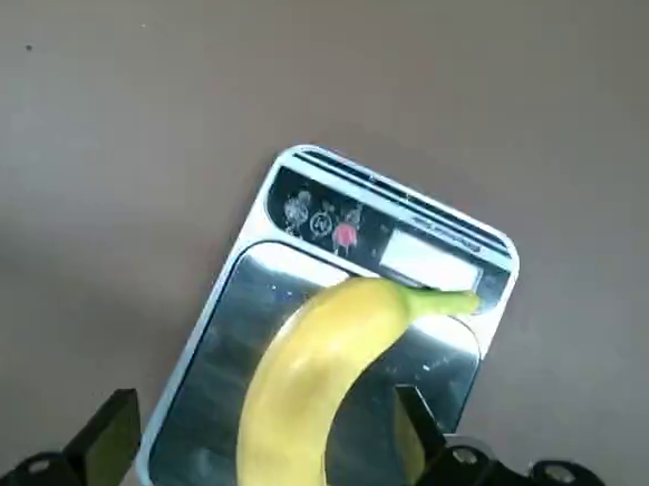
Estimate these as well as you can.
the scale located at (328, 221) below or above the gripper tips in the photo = above
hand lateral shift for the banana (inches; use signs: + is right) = 0.7
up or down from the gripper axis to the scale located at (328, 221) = up
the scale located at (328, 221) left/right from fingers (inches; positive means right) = 1.1
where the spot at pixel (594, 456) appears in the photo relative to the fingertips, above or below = below
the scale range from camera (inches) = 9.0
